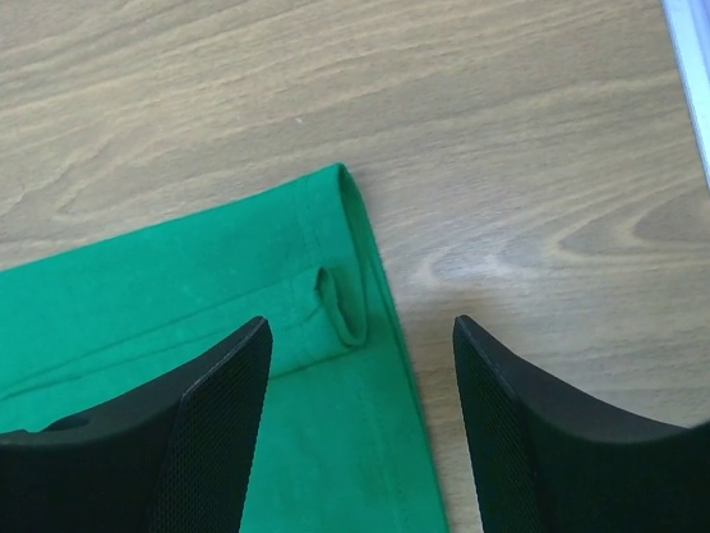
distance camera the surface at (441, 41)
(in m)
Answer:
about 0.207 m
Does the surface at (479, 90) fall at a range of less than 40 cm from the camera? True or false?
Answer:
true
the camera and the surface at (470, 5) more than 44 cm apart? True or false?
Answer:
false
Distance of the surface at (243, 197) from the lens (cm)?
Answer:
about 21.7 cm
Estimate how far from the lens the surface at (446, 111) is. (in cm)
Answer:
about 20.3 cm
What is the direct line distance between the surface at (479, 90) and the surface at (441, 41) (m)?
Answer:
about 0.027 m
